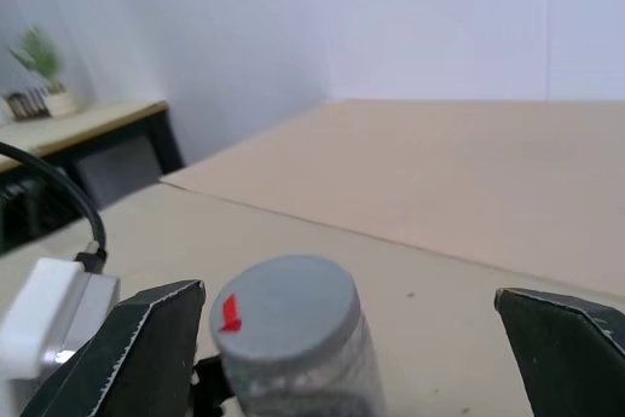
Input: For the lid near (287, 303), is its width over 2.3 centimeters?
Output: yep
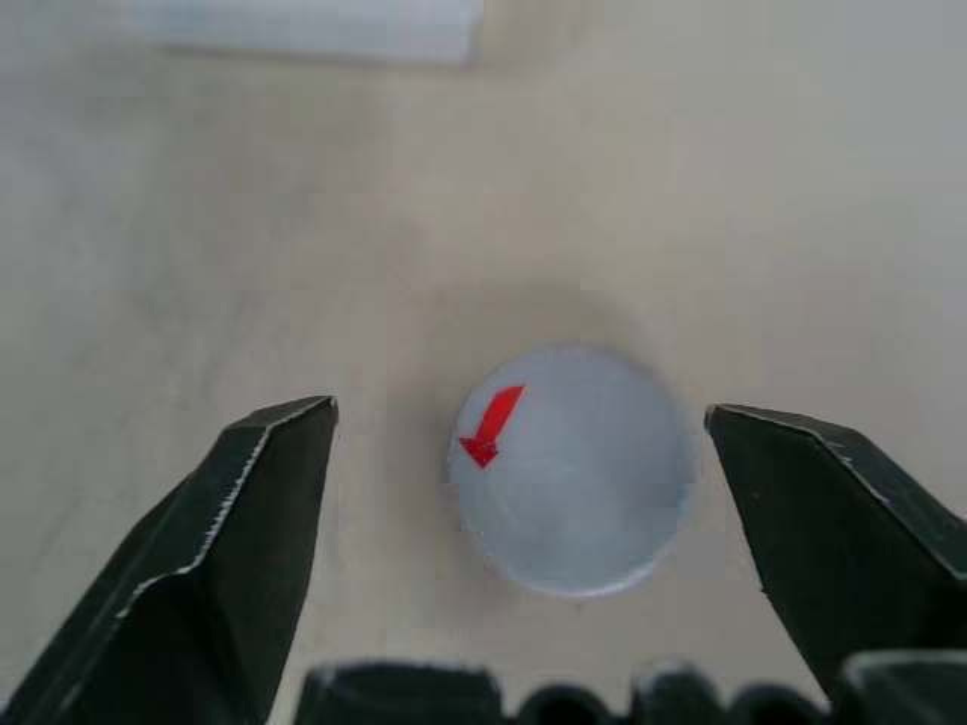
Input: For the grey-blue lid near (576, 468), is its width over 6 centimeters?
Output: nope
